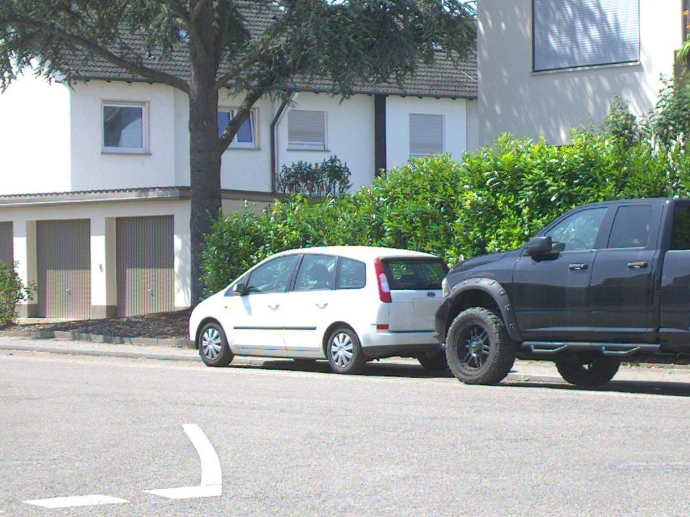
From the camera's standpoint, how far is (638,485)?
41.9 ft

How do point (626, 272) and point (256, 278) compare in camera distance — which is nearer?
point (626, 272)

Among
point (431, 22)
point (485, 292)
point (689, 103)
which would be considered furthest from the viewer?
point (431, 22)

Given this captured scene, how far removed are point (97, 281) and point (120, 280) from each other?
136 centimetres

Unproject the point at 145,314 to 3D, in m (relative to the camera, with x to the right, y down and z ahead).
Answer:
(-3.56, 1.00, 38.41)

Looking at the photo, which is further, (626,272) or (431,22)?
(431,22)

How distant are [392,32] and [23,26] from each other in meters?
7.06

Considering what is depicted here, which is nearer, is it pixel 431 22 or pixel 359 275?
pixel 359 275

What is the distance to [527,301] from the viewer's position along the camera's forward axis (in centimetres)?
2332

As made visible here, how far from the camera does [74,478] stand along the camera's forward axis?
13741 millimetres

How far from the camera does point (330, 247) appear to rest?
27.4 meters

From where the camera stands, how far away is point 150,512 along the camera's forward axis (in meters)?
11.7

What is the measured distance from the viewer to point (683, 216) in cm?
2236

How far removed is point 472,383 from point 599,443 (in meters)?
7.91

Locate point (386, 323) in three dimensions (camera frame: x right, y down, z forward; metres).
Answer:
(0.51, 0.79, 26.33)

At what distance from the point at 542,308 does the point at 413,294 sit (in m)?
3.39

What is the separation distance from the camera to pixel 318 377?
24.4 meters

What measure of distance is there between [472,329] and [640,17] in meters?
12.7

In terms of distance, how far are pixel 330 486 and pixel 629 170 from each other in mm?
15498

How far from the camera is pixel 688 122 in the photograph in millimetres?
28585

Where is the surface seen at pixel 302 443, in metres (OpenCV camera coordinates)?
(-0.32, 1.36, 15.89)

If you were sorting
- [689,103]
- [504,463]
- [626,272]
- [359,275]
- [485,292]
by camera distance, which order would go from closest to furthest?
[504,463] → [626,272] → [485,292] → [359,275] → [689,103]

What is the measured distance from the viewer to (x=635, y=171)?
27.5 m
